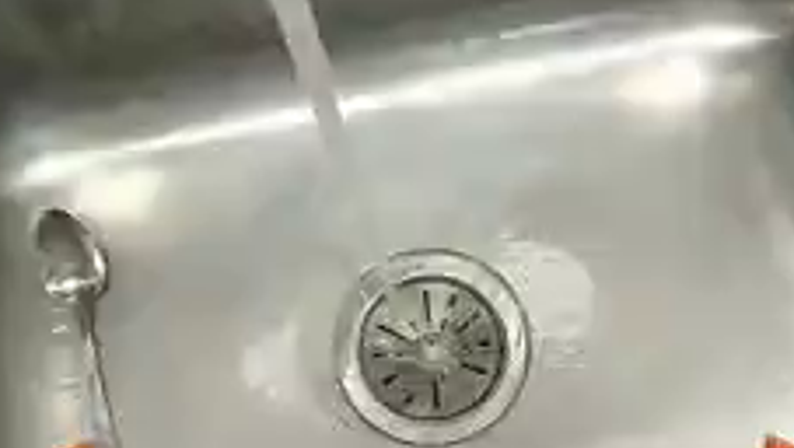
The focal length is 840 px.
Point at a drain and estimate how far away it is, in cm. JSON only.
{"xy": [431, 330], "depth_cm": 49.7}
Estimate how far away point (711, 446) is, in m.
0.47
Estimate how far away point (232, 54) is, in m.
0.47
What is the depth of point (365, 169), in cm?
50.2
